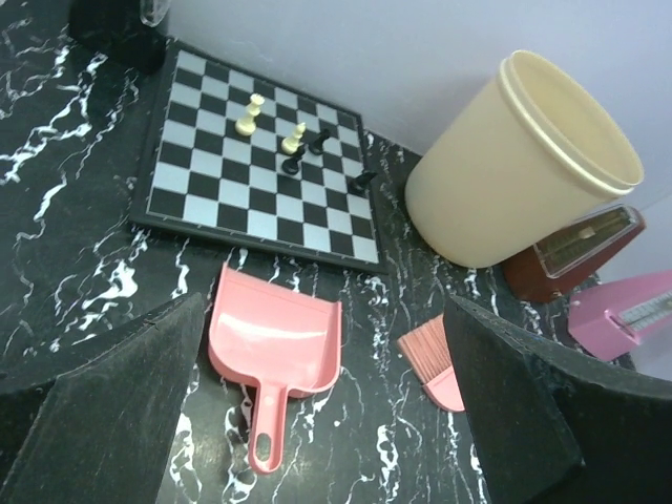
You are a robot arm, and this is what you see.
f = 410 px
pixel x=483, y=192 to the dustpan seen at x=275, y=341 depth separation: 10.1 cm.
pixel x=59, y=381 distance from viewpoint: 7.2 cm.
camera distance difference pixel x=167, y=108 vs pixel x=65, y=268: 13.0 cm.
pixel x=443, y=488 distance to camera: 44.2 cm.
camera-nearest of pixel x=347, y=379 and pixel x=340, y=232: Pixel x=347, y=379.
